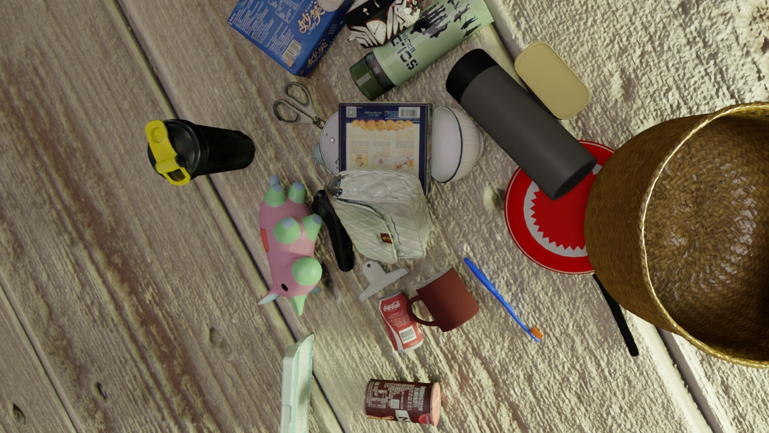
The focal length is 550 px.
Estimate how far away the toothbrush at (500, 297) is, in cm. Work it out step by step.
Edges: (464, 257), (539, 342)
Actual span across the view ~ 18.7 cm
Apparent span = sqrt((539 - 464)**2 + (342 - 257)**2) = 113 px
Depth = focal length * actual span / apparent span = 550 * 18.7 / 113 = 91.0 cm
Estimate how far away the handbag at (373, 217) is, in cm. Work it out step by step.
Edges: (335, 212), (430, 212)
Actual span across the view ~ 14.9 cm
Apparent span = 430 - 335 = 95 px
Depth = focal length * actual span / apparent span = 550 * 14.9 / 95 = 86.3 cm
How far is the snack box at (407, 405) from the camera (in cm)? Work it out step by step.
Edges: (364, 400), (441, 404)
Actual span across the view ~ 13.3 cm
Apparent span = sqrt((441 - 364)**2 + (404 - 400)**2) = 77 px
Depth = focal length * actual span / apparent span = 550 * 13.3 / 77 = 95.0 cm
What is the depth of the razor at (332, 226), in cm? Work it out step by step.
Edges: (316, 192), (352, 269)
Actual span across the view ~ 14.7 cm
Apparent span = sqrt((352 - 316)**2 + (269 - 192)**2) = 85 px
Depth = focal length * actual span / apparent span = 550 * 14.7 / 85 = 95.1 cm
